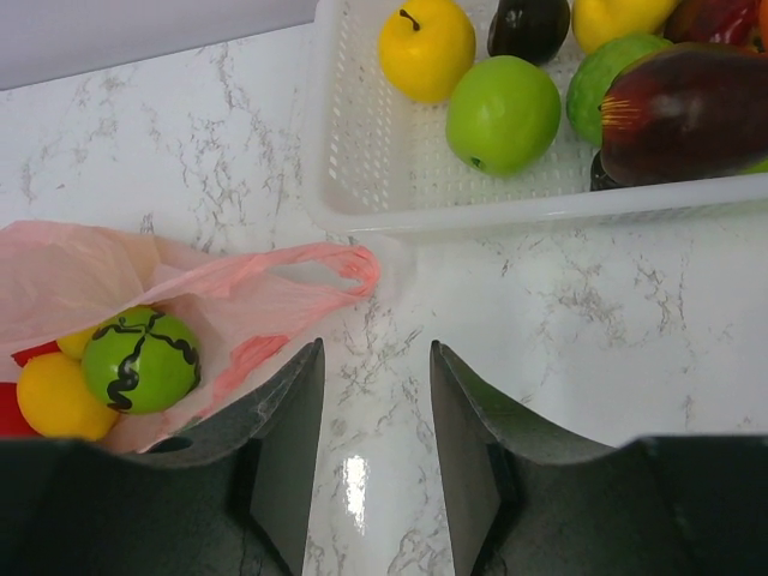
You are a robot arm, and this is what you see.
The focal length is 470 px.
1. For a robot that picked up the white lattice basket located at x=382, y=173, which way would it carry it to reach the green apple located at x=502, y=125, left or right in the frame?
Right
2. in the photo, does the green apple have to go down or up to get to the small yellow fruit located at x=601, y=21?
Up
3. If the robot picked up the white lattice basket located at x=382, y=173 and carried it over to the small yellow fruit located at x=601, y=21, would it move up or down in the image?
Up
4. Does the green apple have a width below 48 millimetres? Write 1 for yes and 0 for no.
0
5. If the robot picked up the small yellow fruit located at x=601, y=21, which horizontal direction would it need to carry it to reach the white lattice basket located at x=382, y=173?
Left
